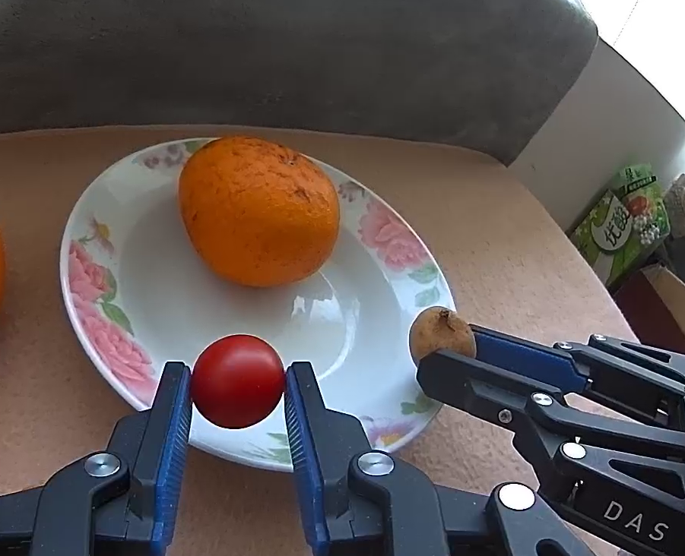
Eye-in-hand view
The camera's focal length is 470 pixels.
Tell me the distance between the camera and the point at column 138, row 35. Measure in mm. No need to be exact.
approximately 185 millimeters
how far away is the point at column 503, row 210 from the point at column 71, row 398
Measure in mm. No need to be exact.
approximately 356 millimeters
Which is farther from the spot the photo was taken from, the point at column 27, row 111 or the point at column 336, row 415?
the point at column 27, row 111
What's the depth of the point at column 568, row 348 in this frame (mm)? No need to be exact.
approximately 179 millimeters
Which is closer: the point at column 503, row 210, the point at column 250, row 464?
the point at column 250, row 464
